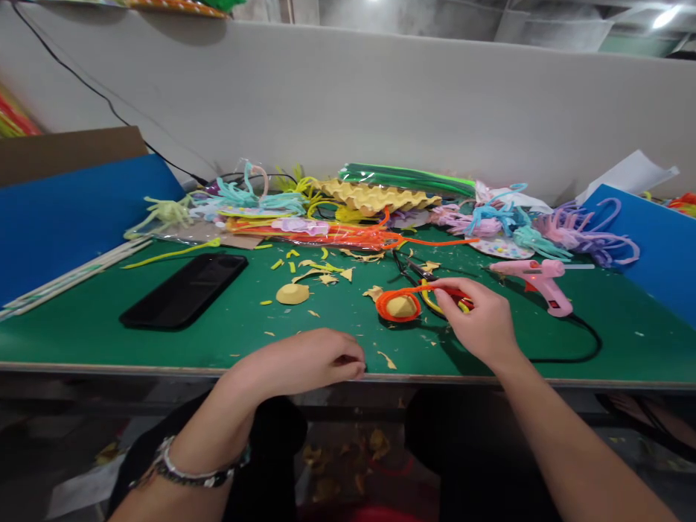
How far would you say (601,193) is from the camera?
44.4 centimetres

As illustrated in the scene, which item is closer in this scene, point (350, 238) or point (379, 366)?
point (379, 366)

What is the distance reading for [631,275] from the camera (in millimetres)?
378

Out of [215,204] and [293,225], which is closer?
[293,225]

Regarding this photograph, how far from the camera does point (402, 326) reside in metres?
0.30

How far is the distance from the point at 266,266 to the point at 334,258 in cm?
11.3

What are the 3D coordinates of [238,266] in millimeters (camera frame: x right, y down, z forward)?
(-173, 10, 410)

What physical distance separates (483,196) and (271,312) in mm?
533

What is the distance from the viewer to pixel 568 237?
0.41 m

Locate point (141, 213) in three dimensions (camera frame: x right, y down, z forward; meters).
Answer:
(-0.390, -0.122, 0.509)

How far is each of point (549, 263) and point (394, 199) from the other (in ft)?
1.04

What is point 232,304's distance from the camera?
35.1 cm

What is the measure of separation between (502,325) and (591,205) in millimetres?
555

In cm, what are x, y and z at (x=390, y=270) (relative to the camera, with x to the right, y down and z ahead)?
(7.6, 2.0, 40.1)

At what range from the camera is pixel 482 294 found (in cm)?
21.4

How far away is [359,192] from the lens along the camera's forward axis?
19.52 inches

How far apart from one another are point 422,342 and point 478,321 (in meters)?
0.10

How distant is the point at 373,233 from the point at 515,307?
27.3 cm

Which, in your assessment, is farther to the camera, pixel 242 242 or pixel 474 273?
pixel 242 242

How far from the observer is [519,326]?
11.91 inches

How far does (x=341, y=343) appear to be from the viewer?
0.22 m
